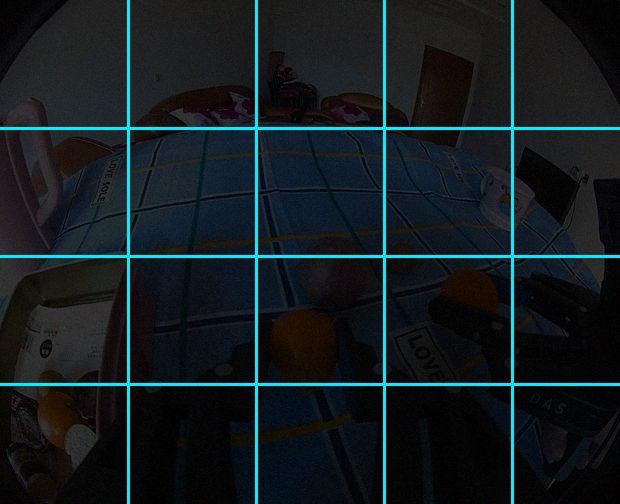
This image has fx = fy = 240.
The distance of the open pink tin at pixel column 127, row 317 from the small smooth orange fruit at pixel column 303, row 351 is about 10 cm.
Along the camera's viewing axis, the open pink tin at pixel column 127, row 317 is 10 cm out.
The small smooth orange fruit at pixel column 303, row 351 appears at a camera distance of 10 cm.
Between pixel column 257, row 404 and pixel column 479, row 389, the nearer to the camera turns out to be pixel column 257, row 404.
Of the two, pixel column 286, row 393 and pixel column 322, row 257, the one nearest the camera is pixel column 286, row 393.
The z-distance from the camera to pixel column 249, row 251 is 20 cm.
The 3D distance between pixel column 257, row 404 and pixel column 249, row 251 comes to 14 cm.
